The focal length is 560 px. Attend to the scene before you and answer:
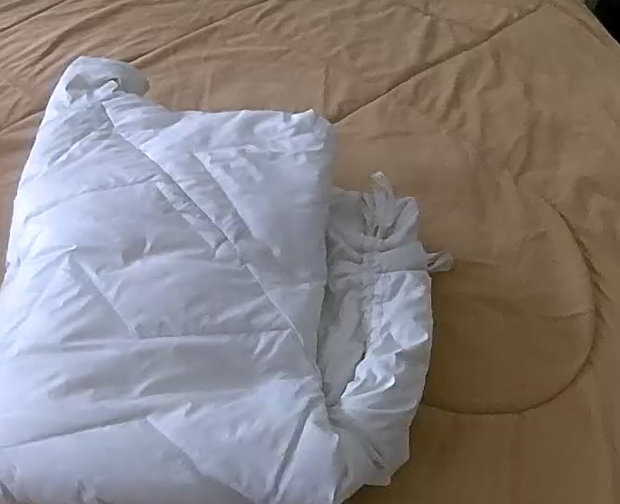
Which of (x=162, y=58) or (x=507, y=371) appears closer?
(x=507, y=371)

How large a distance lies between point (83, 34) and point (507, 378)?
0.714 meters

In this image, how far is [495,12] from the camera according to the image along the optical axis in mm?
879

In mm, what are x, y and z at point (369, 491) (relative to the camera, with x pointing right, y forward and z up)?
(44, 371, -168)

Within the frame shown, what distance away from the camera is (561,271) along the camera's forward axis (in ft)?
1.724

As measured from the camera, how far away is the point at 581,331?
0.486 metres

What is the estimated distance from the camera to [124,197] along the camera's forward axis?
39.2 cm

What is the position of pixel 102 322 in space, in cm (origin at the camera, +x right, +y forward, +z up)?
(-12.9, 33.2, -4.1)

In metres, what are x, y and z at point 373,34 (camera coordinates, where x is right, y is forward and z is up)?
(0.096, 0.778, 0.324)

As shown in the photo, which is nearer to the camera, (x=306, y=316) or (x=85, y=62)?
(x=306, y=316)

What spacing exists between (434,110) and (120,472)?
0.550 metres

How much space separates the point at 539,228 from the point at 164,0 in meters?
0.642

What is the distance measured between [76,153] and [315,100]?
309mm

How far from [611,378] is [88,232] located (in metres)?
0.460

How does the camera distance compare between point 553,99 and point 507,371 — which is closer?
point 507,371

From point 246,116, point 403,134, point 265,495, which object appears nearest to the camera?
point 265,495

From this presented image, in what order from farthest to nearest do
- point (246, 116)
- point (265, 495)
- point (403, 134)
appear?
point (403, 134) → point (246, 116) → point (265, 495)

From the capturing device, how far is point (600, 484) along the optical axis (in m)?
0.392

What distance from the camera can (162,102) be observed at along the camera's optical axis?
0.649 m

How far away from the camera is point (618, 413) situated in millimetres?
436

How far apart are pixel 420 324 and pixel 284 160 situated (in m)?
0.155

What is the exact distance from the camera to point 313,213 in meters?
0.402

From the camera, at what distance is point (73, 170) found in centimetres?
42.8
